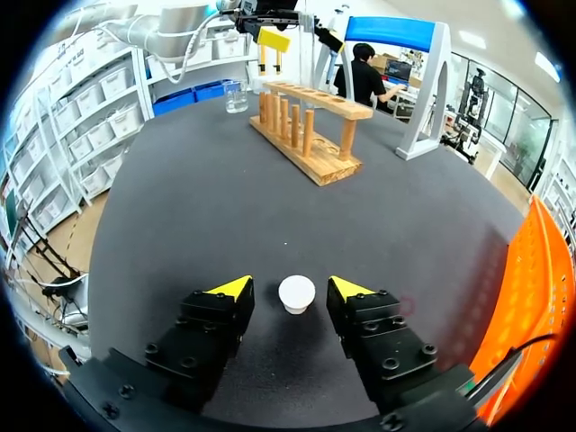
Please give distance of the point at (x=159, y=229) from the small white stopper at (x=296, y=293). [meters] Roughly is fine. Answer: Approximately 0.16 m.
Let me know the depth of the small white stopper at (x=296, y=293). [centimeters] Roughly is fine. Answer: Approximately 10 cm.
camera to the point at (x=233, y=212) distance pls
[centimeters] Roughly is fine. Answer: Approximately 19 cm.
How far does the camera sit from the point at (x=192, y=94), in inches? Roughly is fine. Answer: Approximately 51 in.
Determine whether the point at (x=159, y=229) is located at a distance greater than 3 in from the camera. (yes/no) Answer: Yes.
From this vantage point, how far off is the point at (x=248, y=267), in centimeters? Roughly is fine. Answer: Approximately 14 cm.
